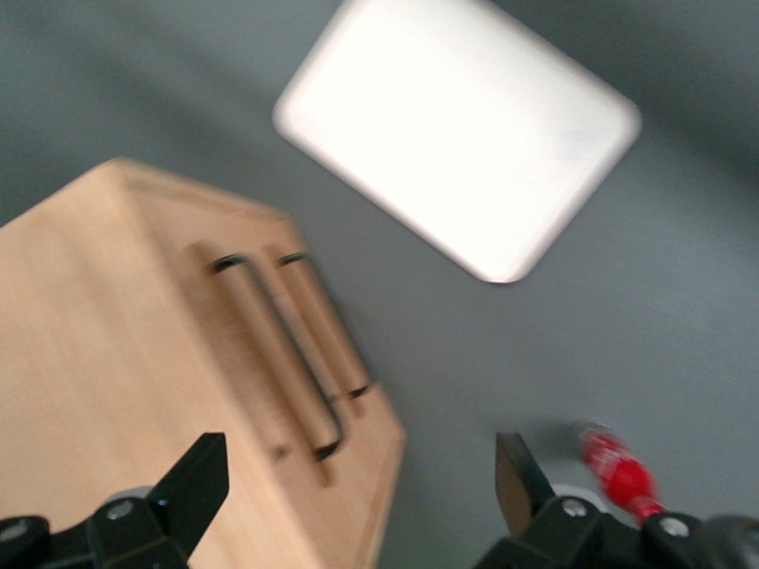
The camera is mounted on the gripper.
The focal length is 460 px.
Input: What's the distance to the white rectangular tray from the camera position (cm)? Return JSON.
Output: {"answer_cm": 59.0}
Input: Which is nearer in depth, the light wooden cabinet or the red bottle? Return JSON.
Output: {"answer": "light wooden cabinet"}
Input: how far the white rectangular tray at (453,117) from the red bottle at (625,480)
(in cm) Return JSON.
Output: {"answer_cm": 46.9}
